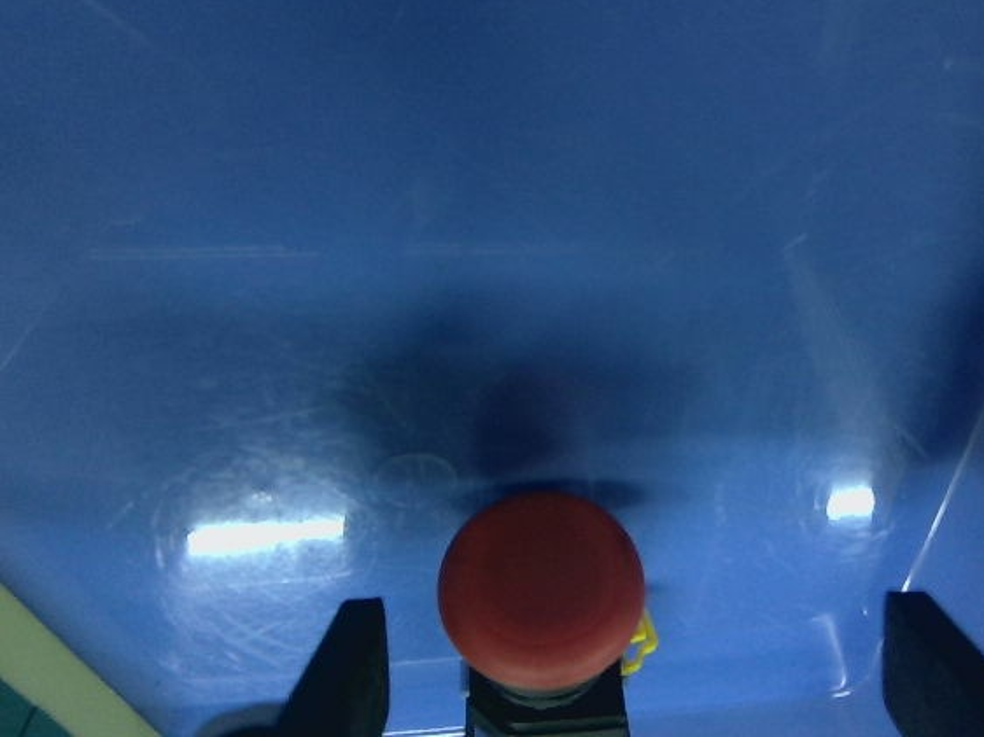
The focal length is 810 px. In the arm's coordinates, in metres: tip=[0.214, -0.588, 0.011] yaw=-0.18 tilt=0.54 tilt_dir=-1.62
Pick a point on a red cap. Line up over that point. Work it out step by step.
Red cap: at (540, 583)
Where the gripper would land: (614, 524)
Error right in the image ≈ -0.017 m
Error up in the image ≈ 0.014 m, ignoring height (the point only appears below the landing spot because of the viewpoint)
Image right, in the arm's axes = (cos(yaw), sin(yaw)) = (cos(-0.18), sin(-0.18)) = (0.984, -0.179)
Image up, in the arm's axes = (-sin(yaw), cos(yaw)) = (0.179, 0.984)
Move = error right × image right + error up × image up = -0.017 × (0.984, -0.179) + 0.014 × (0.179, 0.984) = (-0.014, 0.017) m
Target = tip + move = (0.214, -0.588) + (-0.014, 0.017) = (0.200, -0.571) m
Distance to move = √((-0.014)² + 0.017²) = 0.022 m
Lined up before the move (within 0.02 m)? 0.022 ≥ 0.02, so no
